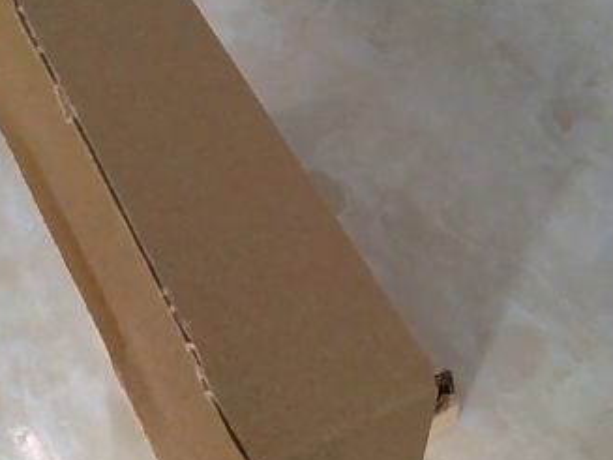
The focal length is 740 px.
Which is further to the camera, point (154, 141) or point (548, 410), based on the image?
point (548, 410)

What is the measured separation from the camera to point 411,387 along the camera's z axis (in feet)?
0.356

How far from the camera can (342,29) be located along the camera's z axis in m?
0.336

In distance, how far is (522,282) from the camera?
0.278m

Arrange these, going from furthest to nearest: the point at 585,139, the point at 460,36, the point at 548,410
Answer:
the point at 460,36, the point at 585,139, the point at 548,410

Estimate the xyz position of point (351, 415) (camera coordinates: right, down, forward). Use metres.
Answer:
(0.006, 0.025, 0.101)

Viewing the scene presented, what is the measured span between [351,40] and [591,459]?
0.197 meters

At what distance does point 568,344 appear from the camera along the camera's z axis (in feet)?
0.876

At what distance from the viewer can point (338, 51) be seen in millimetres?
332

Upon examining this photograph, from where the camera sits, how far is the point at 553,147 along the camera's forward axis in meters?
0.294

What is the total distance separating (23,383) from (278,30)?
0.194 m

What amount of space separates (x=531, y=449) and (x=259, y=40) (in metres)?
0.211

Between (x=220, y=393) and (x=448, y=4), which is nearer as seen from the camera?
(x=220, y=393)

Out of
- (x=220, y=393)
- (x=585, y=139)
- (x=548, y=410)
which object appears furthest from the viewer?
(x=585, y=139)

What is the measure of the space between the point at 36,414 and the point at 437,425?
165mm

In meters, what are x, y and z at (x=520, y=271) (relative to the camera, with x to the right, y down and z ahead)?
(0.080, 0.016, 0.280)

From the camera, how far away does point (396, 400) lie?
0.106 meters

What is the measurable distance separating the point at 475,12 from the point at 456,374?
0.157 meters

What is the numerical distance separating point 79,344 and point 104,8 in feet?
0.699

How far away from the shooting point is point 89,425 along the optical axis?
297 mm

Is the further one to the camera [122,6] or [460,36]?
[460,36]

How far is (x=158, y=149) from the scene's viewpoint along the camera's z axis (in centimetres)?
11.4

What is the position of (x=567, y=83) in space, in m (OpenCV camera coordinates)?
(0.105, -0.059, 0.302)
